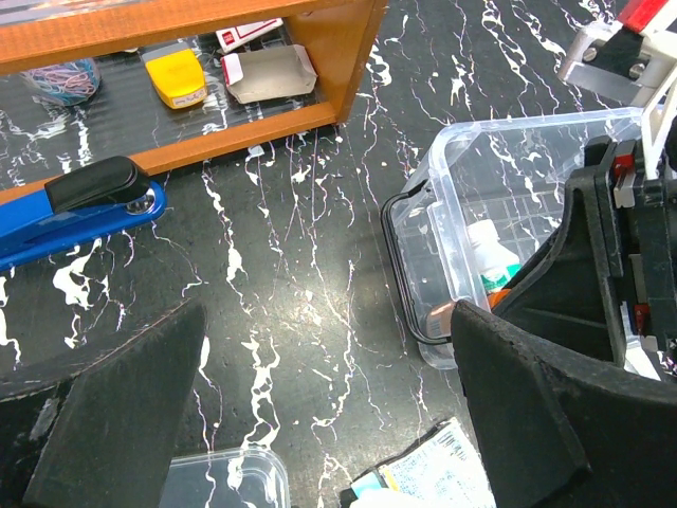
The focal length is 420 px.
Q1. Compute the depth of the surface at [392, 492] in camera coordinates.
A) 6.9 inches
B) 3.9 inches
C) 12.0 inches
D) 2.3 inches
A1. C) 12.0 inches

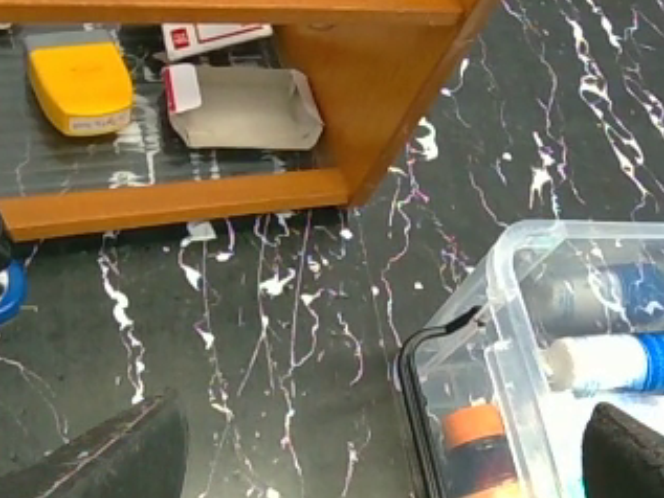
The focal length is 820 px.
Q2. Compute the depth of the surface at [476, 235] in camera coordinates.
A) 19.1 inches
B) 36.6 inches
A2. A) 19.1 inches

